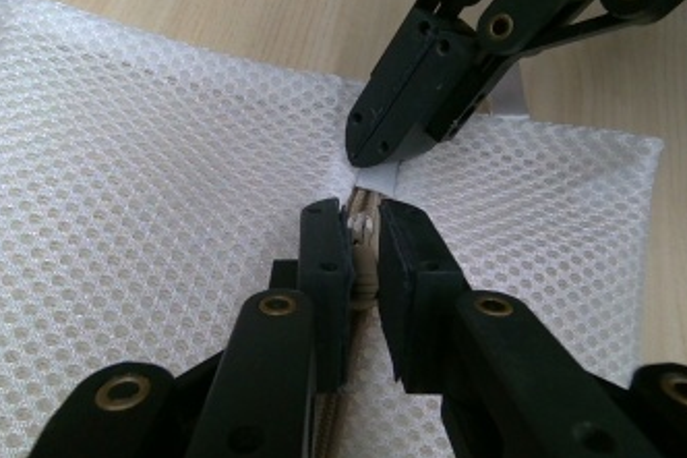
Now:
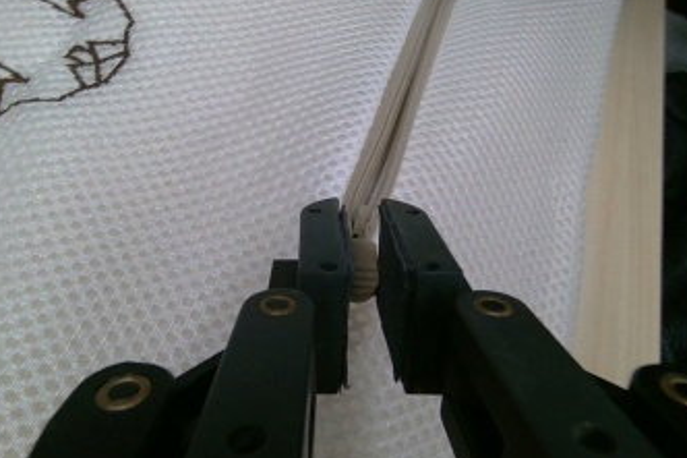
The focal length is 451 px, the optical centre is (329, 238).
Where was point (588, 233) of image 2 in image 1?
out of view
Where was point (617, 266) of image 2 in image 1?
out of view
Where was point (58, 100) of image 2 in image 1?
out of view
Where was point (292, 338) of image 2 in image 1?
on the gripper
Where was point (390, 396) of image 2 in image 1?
out of view
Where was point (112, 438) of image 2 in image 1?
on the gripper
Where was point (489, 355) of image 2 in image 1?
on the gripper
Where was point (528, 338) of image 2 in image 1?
on the gripper
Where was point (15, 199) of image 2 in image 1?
out of view
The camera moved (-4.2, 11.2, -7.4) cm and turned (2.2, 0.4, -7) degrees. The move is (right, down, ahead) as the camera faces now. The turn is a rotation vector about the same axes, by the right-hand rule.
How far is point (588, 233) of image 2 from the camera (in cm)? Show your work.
In image 1: out of view, so can't triangulate
Depth ≈ 17.0 cm
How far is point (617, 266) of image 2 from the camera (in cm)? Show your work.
In image 1: out of view, so can't triangulate
Depth ≈ 16.7 cm
